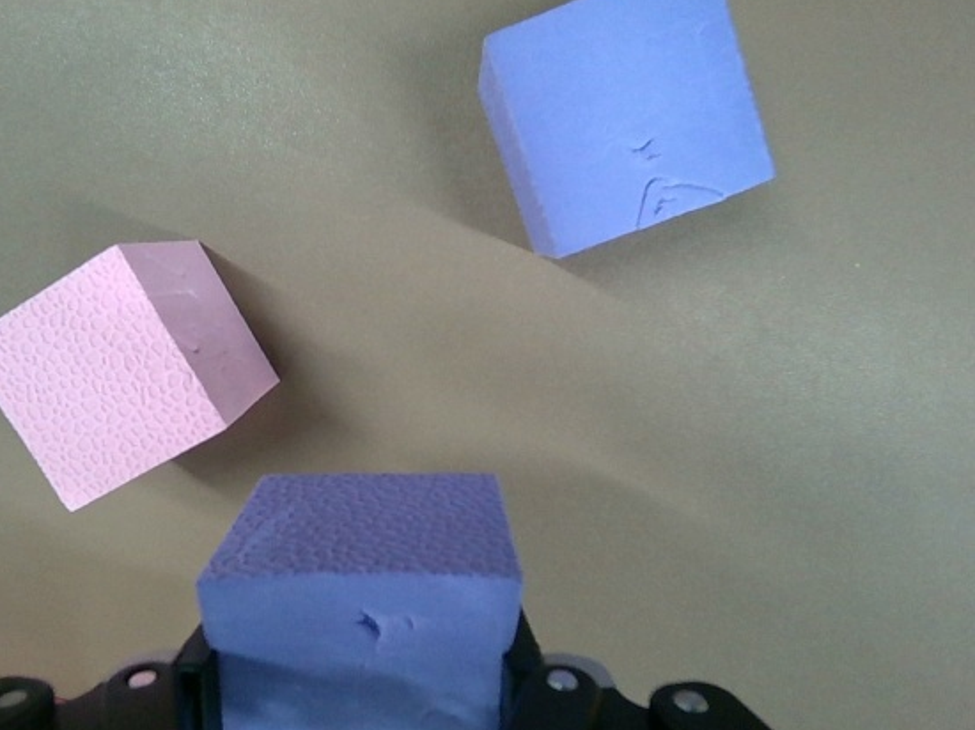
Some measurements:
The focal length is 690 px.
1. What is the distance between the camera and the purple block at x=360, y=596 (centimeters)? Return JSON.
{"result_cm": 12.3}
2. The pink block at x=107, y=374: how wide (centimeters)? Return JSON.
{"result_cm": 8.2}
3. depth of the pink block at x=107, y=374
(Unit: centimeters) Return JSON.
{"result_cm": 20.0}
